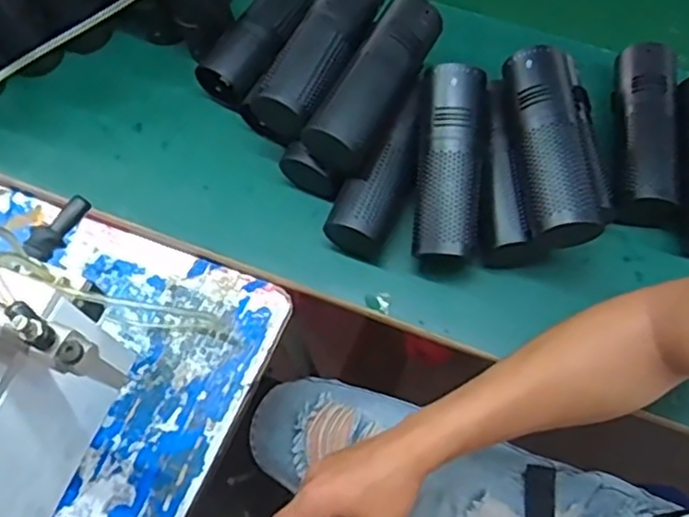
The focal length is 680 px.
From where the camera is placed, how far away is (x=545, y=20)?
31.20 inches

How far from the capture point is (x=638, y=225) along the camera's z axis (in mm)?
601

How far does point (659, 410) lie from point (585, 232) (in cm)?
16.0

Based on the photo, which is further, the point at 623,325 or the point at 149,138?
the point at 149,138

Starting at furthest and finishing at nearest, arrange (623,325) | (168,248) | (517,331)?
(168,248) > (517,331) > (623,325)

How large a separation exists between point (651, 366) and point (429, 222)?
20.4cm

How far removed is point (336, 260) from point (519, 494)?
257 mm

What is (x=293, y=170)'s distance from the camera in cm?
61.8

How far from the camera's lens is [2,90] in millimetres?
706

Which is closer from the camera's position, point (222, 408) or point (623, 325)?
point (623, 325)

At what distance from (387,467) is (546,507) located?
0.555 feet

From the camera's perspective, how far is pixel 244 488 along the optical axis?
0.91 m

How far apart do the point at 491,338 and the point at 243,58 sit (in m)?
0.34

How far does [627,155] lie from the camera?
58.3 cm

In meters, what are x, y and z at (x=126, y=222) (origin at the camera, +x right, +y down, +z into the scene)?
(-0.205, -0.034, 0.649)

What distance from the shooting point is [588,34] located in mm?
783

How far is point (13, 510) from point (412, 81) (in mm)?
463

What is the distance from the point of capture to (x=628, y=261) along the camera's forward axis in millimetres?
590

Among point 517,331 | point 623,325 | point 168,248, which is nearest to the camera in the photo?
point 623,325

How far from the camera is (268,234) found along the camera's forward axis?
2.053 feet

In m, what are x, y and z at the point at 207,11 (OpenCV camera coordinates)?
(-0.129, -0.231, 0.643)

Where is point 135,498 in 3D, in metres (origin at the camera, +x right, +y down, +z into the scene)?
(-0.169, 0.193, 0.556)

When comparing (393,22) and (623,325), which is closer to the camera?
(623,325)
